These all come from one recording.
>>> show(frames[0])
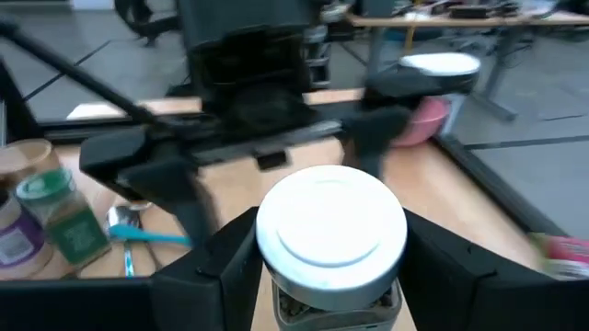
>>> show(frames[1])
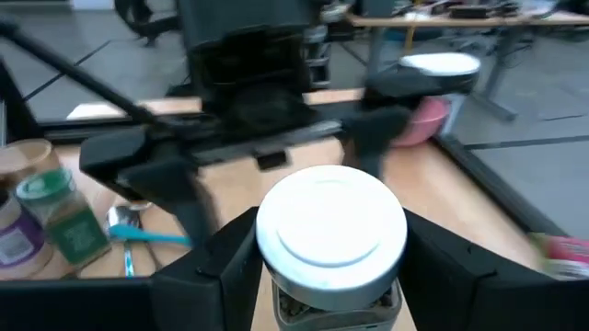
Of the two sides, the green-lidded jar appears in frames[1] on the left.
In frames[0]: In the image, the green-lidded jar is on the left.
